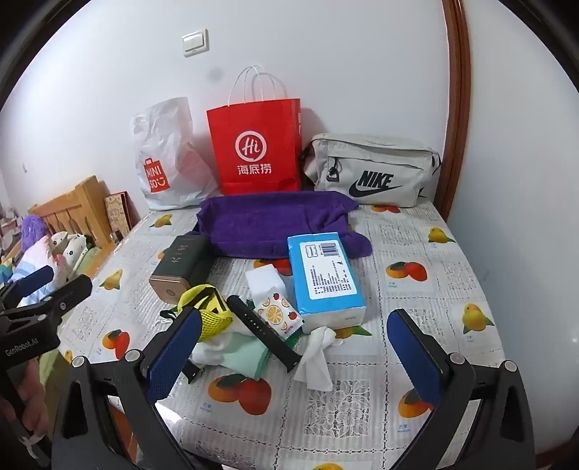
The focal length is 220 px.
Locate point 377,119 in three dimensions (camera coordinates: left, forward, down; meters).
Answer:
(-0.249, 0.555, -0.376)

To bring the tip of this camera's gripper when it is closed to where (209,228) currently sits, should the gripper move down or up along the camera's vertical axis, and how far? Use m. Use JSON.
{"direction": "up", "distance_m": 0.078}

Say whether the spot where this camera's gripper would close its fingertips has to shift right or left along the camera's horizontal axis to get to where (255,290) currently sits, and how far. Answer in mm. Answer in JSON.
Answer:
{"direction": "left", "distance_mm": 56}

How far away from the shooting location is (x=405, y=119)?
537 millimetres

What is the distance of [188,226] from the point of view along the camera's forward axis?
1.757ft

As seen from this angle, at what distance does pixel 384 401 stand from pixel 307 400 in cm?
9.8

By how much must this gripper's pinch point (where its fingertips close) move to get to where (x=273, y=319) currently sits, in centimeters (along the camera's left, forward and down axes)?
(2.9, 15.9, 6.3)

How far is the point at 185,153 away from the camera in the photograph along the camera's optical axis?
50.9cm

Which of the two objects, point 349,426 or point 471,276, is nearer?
point 349,426

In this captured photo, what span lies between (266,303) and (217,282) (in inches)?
5.41

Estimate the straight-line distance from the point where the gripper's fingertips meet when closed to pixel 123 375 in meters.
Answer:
0.100

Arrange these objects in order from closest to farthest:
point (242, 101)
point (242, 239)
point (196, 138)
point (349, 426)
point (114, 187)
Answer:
1. point (349, 426)
2. point (242, 239)
3. point (242, 101)
4. point (196, 138)
5. point (114, 187)

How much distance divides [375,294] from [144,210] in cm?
97.2

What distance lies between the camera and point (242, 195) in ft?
1.866

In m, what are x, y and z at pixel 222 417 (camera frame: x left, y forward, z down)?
(0.088, 0.203, 0.212)

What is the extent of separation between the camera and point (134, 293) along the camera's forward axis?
360 millimetres

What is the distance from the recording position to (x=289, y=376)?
0.253m

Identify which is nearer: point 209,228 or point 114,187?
point 209,228

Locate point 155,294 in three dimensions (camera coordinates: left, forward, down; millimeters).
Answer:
(269, 363, 95)

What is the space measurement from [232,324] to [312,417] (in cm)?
16.0

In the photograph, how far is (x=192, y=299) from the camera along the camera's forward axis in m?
0.301

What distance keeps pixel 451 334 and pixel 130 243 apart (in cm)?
75.1

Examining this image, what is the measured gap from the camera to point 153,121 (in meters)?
0.421

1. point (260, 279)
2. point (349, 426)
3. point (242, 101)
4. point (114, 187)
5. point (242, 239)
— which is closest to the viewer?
point (349, 426)

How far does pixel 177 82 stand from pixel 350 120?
1.881 feet

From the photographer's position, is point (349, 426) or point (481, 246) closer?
point (349, 426)

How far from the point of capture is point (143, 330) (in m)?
0.296
